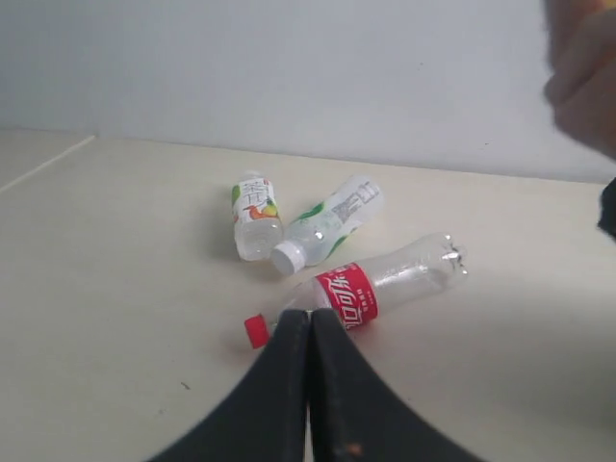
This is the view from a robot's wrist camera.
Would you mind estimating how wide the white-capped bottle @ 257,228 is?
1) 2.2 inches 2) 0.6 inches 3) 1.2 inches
1) 2.2 inches
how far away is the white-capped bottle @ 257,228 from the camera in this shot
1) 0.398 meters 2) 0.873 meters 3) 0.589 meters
3) 0.589 meters
